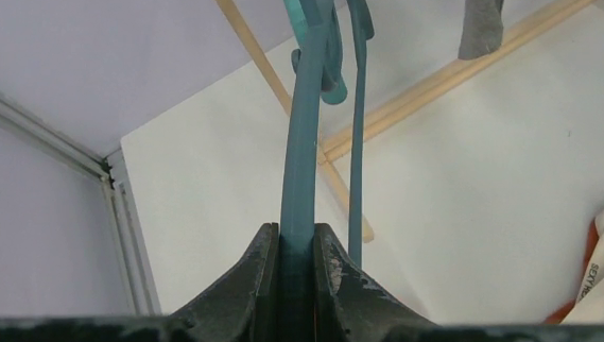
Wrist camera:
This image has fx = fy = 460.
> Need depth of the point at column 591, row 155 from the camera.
0.558 metres
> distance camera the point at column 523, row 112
0.609 metres
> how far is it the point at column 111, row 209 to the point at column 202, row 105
0.239 metres
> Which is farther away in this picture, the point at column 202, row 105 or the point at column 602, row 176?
the point at column 202, row 105
